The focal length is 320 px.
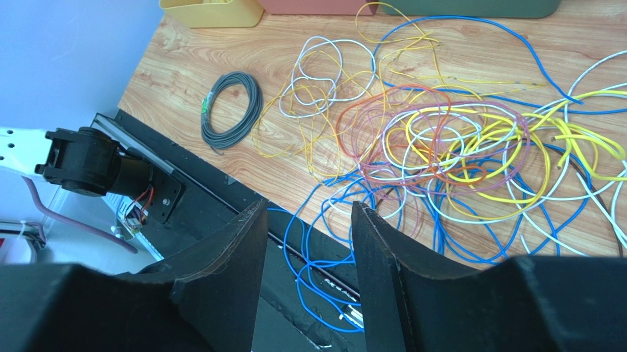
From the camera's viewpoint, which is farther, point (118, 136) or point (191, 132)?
point (118, 136)

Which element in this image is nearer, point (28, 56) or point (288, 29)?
point (288, 29)

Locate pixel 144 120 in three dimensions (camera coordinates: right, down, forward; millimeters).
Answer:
(-322, -106, 611)

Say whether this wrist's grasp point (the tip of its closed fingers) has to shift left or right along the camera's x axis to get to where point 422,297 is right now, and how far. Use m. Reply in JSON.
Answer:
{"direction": "right", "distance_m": 0.020}

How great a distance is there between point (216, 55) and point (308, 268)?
402 mm

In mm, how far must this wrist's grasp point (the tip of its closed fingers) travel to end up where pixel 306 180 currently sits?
232

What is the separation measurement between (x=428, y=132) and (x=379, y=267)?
258 mm

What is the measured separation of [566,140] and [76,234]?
787 mm

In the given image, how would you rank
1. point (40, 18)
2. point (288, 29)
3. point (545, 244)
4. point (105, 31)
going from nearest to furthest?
point (545, 244) < point (288, 29) < point (40, 18) < point (105, 31)

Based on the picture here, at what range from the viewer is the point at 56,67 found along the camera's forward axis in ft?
2.08

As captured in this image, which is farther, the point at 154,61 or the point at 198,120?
the point at 154,61

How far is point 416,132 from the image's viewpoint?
322 mm

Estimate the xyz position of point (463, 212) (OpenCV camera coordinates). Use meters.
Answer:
(0.137, 0.033, 0.279)

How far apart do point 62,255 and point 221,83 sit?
492 millimetres

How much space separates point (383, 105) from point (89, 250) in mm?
591

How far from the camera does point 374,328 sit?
95 millimetres

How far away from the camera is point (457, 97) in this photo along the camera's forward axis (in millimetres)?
315

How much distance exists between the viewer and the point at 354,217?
0.14 metres

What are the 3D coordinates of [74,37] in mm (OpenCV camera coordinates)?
(-479, -281, 637)

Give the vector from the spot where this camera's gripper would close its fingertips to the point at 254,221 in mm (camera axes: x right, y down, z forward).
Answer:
(-20, 0, -31)

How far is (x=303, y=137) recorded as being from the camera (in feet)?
1.31

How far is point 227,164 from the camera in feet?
1.50

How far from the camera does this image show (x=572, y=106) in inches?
10.36

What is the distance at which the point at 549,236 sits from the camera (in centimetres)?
23.9

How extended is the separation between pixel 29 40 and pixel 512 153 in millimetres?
813

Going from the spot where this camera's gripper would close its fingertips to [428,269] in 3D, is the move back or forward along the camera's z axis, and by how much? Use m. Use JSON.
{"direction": "back", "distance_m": 0.079}

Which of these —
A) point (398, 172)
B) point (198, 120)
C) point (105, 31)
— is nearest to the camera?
point (398, 172)
